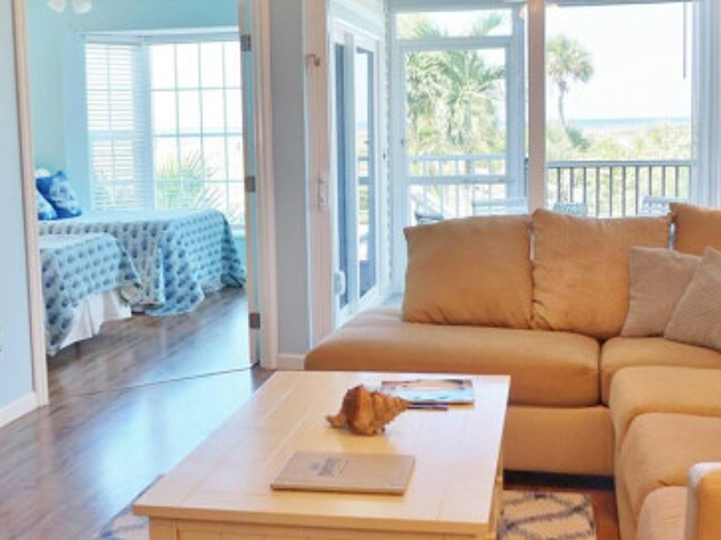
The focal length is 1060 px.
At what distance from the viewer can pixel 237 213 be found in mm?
8872

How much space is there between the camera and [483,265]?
4439mm

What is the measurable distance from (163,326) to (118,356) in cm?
88

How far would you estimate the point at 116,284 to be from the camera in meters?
7.14

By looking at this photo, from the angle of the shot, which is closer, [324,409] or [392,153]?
[324,409]

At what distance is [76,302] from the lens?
20.8 ft

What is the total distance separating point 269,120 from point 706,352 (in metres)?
2.69

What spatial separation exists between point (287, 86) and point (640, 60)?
183 cm

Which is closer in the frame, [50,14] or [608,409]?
[608,409]

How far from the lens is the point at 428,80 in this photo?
598 centimetres

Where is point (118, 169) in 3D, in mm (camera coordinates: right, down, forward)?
(-2069, -857, 8928)

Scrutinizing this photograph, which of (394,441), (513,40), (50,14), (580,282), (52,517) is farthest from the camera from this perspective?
(50,14)

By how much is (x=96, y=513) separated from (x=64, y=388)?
1.93 meters

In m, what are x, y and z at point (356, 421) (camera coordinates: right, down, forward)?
(-0.01, 0.39, 2.73)

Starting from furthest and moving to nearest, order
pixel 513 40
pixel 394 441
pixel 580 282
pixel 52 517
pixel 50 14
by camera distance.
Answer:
pixel 50 14
pixel 513 40
pixel 580 282
pixel 52 517
pixel 394 441

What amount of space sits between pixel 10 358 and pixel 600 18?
339 centimetres

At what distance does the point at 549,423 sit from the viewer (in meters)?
3.82

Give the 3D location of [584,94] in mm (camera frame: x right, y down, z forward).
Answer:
(1154, -906, 5454)

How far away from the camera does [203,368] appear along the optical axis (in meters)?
5.84

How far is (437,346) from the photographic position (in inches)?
157

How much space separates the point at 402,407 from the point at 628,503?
0.68 metres

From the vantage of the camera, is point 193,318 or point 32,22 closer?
point 193,318

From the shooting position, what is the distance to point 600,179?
5.66 metres
